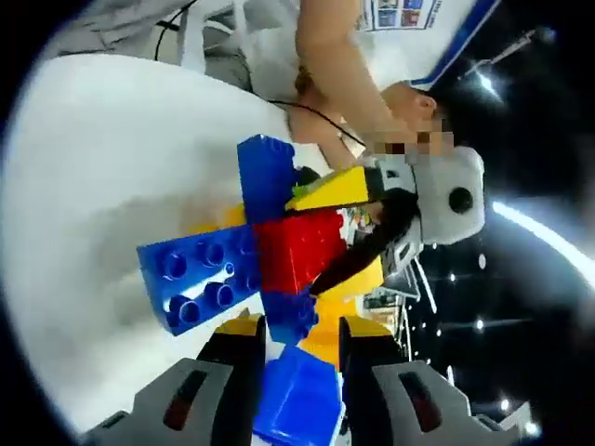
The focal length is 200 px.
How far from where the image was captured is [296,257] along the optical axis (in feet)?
0.27

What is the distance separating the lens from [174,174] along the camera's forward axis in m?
0.12

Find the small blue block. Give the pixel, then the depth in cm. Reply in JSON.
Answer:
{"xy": [286, 316], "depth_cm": 10.2}

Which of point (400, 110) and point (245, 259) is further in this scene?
point (400, 110)

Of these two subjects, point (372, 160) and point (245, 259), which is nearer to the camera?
point (245, 259)

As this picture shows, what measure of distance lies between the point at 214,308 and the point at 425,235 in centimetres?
17.4

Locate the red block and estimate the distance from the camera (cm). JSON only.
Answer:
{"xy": [299, 249], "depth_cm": 8.6}

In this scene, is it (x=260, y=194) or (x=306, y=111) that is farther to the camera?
(x=306, y=111)

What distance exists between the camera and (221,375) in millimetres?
45

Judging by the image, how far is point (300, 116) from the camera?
0.32 meters

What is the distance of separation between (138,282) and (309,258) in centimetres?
10.5

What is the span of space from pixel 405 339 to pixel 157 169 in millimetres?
5746

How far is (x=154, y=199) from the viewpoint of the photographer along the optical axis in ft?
0.34

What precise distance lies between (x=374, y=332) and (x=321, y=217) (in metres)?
0.07

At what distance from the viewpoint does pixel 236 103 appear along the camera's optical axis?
7.79 inches

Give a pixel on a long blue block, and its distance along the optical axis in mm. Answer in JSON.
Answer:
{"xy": [200, 274], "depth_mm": 61}

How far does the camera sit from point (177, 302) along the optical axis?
51mm

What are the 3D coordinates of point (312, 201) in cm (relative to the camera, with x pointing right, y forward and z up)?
(0.5, 8.7, 1.1)

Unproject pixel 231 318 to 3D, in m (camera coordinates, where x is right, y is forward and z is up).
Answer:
(-0.065, 0.161, -0.087)

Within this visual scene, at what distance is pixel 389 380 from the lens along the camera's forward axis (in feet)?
0.15
